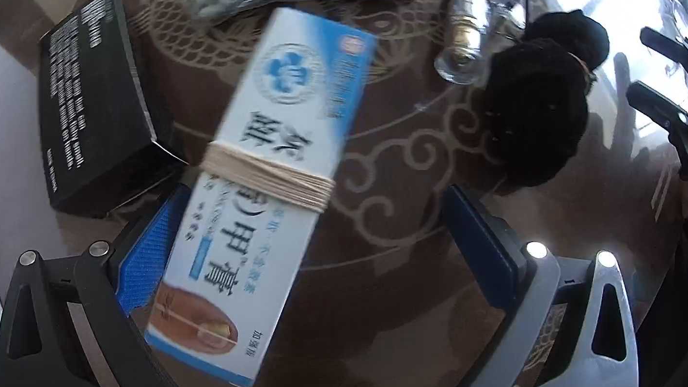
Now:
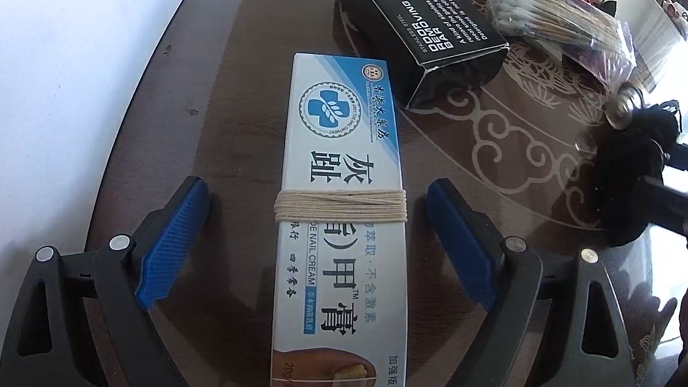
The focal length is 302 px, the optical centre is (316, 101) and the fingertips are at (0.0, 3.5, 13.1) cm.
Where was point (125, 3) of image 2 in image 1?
out of view
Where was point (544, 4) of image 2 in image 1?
out of view
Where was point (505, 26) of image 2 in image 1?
[203, 19]
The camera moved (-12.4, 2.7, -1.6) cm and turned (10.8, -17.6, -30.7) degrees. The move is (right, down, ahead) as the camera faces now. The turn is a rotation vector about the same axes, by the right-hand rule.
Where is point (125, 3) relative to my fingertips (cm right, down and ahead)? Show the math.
In image 1: out of view, so can't triangulate
Depth: about 13.8 cm
Right of the camera: about -10.7 cm
Down from the camera: about -5.5 cm
Offset = (right, down, depth) - fingertips = (-10.7, -5.5, 13.8) - (0.0, 3.5, 13.1) = (-10.7, -9.0, 0.7) cm
Would the fingertips close on that exact spot? no
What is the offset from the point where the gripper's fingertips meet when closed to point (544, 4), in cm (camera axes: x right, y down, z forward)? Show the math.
In image 1: out of view, so can't triangulate
Depth: about 16.8 cm
Right of the camera: about 17.0 cm
Down from the camera: about -7.2 cm
Offset = (right, down, depth) - fingertips = (17.0, -7.2, 16.8) - (0.0, 3.5, 13.1) = (17.0, -10.7, 3.7) cm
Would the fingertips close on that exact spot? no
